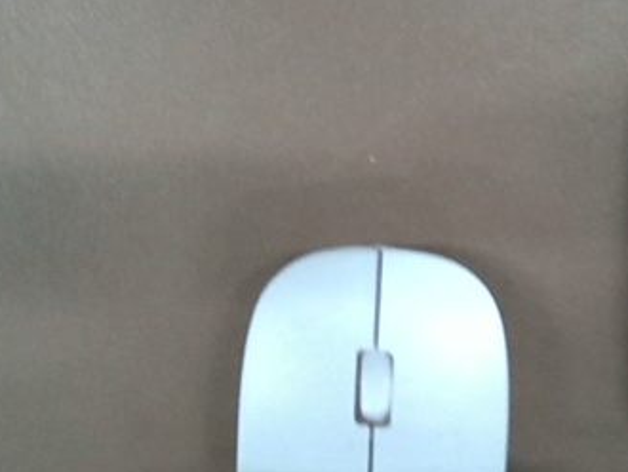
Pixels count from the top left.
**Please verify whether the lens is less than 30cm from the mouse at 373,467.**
Yes

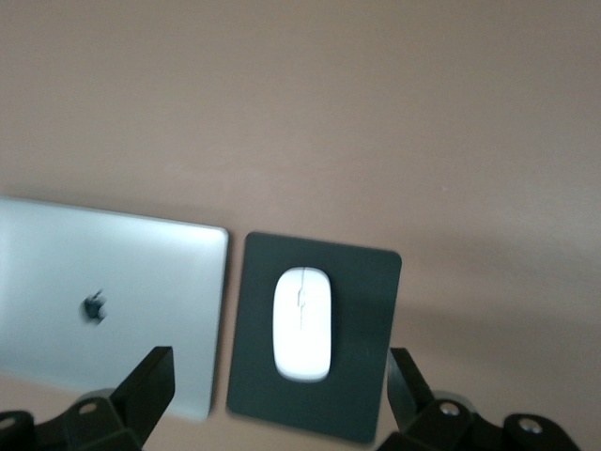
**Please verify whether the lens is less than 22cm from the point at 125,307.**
No

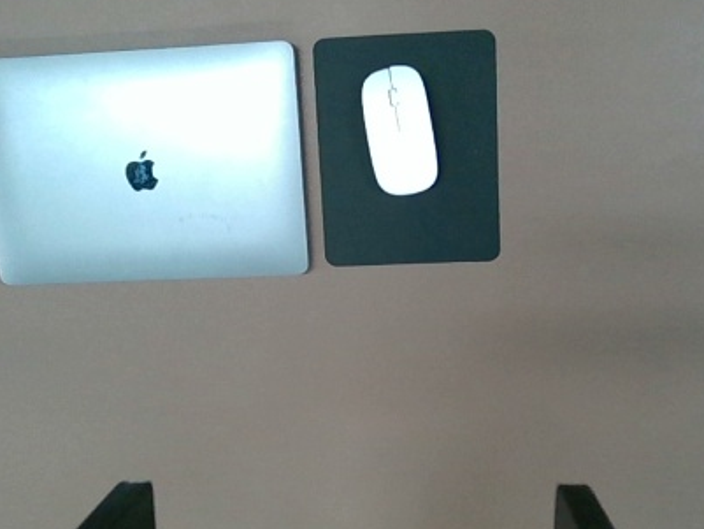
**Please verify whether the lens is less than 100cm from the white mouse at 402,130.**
Yes

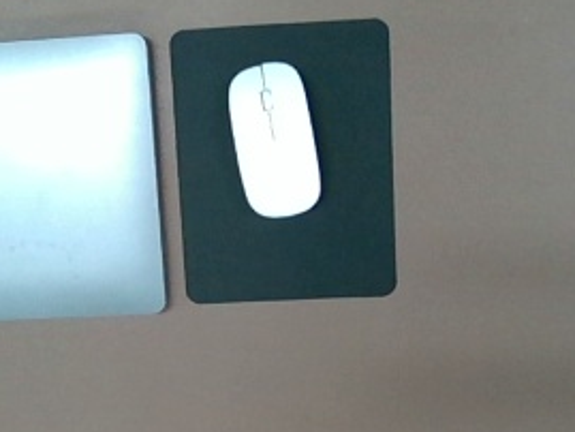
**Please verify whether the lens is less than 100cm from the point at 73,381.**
Yes

